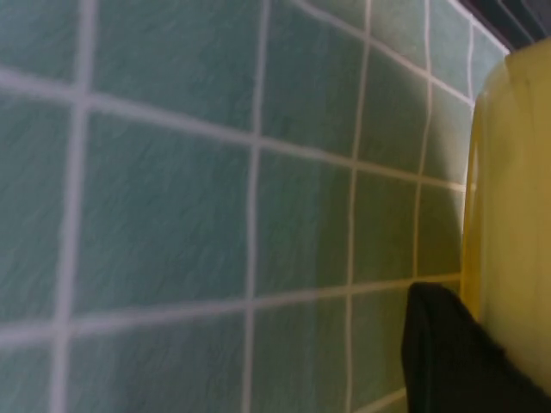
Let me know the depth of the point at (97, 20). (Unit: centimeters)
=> Looks like 11.4cm.
